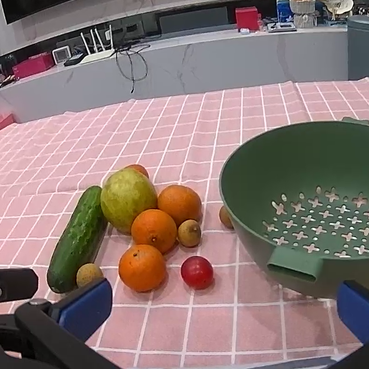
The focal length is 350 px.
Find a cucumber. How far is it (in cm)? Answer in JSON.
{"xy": [77, 239], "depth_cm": 31.3}
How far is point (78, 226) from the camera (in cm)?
32.8
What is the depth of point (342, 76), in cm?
170.1
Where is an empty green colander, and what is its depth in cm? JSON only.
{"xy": [334, 211], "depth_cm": 31.8}
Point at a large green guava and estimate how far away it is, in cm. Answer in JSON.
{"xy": [129, 200], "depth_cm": 31.9}
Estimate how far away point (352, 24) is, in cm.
139.7
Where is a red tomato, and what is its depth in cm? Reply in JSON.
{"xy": [197, 271], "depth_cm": 26.8}
